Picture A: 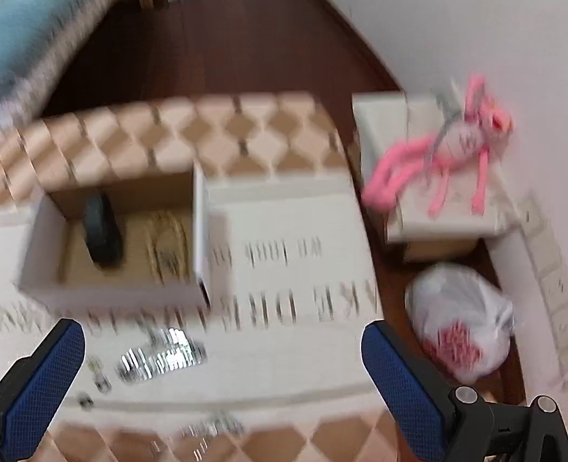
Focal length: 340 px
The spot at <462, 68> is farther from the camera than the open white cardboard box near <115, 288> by 21 in.
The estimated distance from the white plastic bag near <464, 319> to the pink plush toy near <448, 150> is 15 in.
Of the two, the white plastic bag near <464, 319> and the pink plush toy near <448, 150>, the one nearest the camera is the white plastic bag.
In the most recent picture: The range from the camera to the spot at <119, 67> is 50 in.
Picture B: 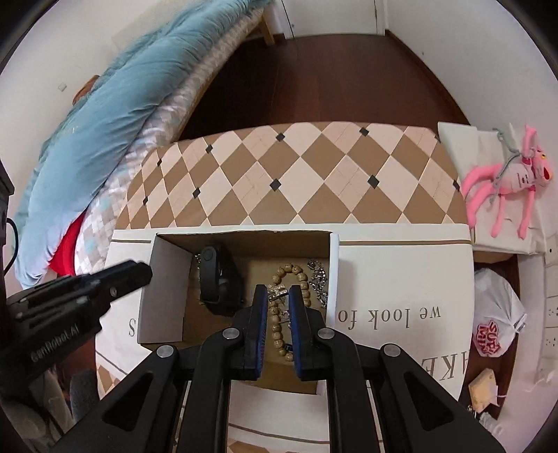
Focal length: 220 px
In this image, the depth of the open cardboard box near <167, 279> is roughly 8 in.
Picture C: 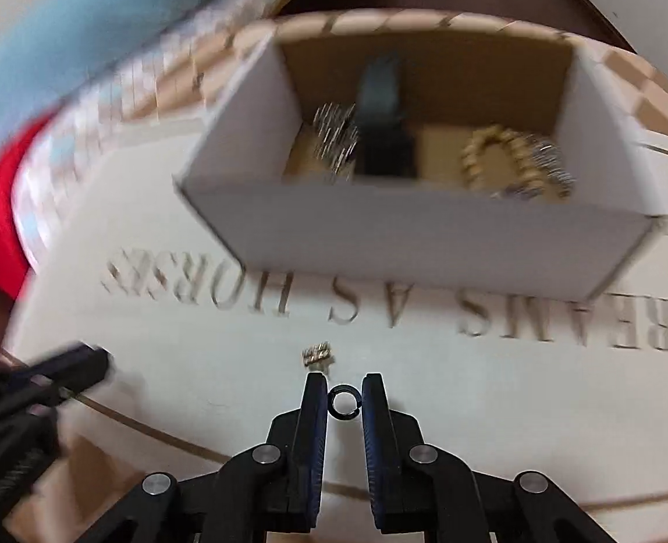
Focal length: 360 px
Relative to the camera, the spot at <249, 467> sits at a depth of 3 in.
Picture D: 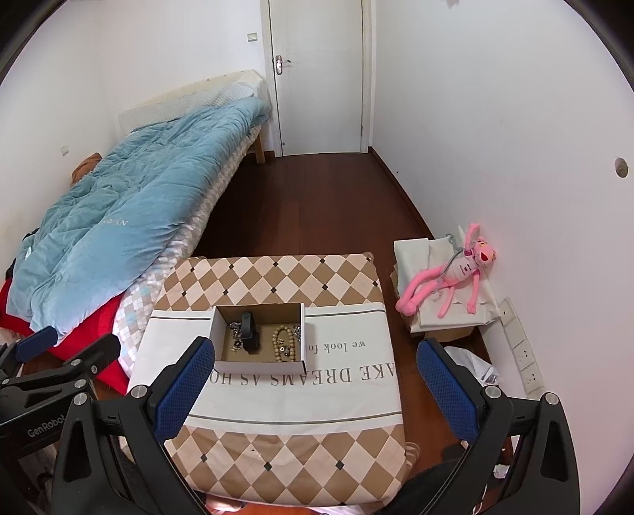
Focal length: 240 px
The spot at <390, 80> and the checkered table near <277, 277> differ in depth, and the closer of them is the checkered table near <277, 277>.
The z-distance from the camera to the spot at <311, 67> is 63 in.
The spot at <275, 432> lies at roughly 14 in from the camera.
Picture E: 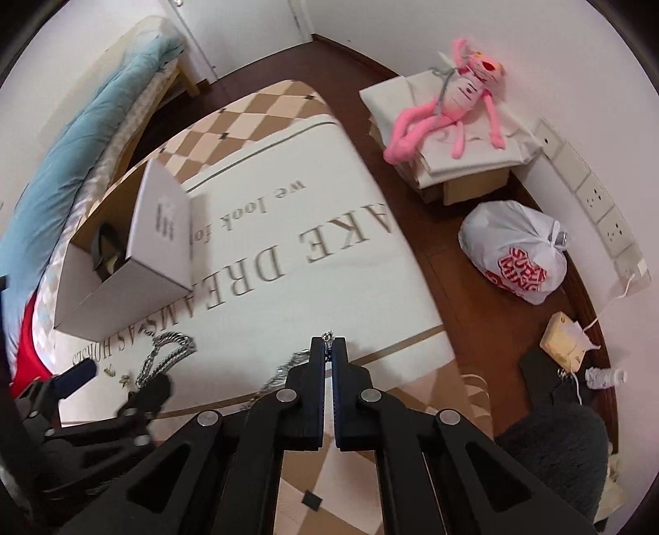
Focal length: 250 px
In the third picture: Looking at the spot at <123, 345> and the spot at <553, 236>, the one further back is the spot at <123, 345>.
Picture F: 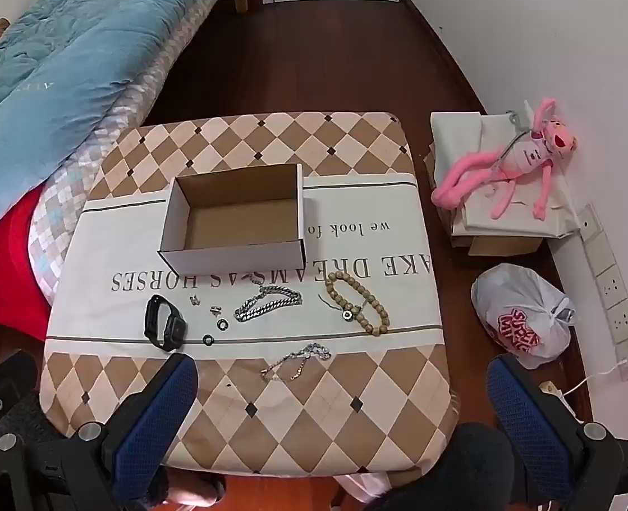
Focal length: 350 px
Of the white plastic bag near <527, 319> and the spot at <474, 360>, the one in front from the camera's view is the white plastic bag near <527, 319>.
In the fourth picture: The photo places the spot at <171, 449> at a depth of 12 in.
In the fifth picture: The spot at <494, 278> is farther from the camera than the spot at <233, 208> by 11 in.
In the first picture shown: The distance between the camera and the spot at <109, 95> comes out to 45 in.
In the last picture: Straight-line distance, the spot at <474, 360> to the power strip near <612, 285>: 16 in.
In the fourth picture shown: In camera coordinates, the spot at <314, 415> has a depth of 15 in.
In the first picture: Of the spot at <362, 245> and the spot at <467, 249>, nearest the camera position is the spot at <362, 245>.
